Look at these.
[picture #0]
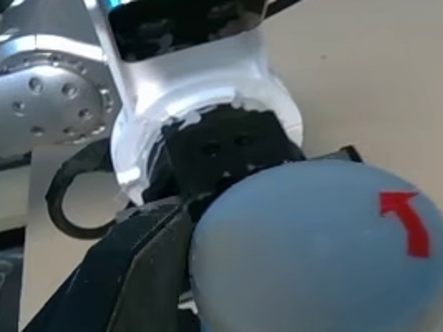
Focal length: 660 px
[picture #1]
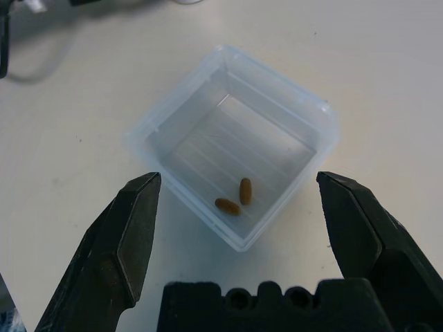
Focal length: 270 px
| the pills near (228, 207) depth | 18.0 centimeters |
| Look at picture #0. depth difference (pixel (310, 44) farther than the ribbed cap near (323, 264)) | 42.4 centimeters |
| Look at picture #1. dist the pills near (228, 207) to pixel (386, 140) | 11.9 centimeters |
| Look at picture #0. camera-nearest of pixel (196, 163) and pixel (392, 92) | pixel (196, 163) |
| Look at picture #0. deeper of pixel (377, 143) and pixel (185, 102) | pixel (377, 143) |
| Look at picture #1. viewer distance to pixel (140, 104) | 23.4 centimeters |
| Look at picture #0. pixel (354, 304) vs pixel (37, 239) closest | pixel (354, 304) |
